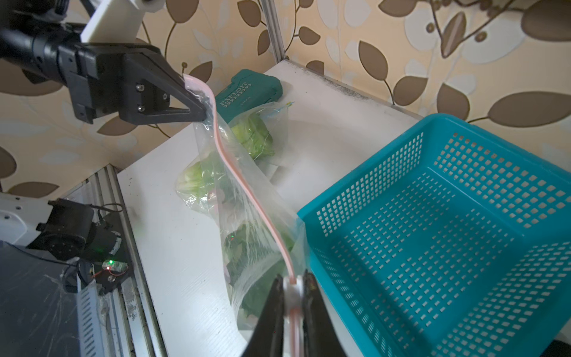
Q: When you look at this picture and think about how far things are from the camera, which would you say is nearer, point x=230, y=104 or point x=514, y=163? Reply in plain English.
A: Point x=514, y=163 is closer.
Q: Need the closer of point x=450, y=316 and point x=200, y=316 to the camera. Reply in plain English.
A: Point x=450, y=316 is in front.
Q: I need to know: is point x=112, y=35 nearer the camera than point x=239, y=24 is? Write 1 for yes and 0 for no.
A: 1
Q: From the camera, how far is point x=514, y=334, in cm? Reply in plain English.
A: It's roughly 25 centimetres from the lens.
Q: What's the 3D distance point x=200, y=316 to point x=450, y=316, in cm? Reply in plain English.
A: I get 41 centimetres.
